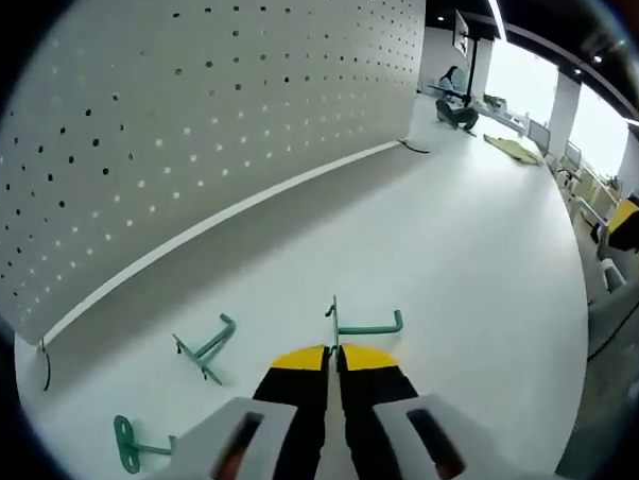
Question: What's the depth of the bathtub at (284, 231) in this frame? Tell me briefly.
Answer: I can't see the bathtub here.

Question: What's the depth of the upright pegboard at (196, 107) in this frame? Answer in a sentence.
Answer: The picture puts the upright pegboard at (196, 107) at a depth of 5.5 in.

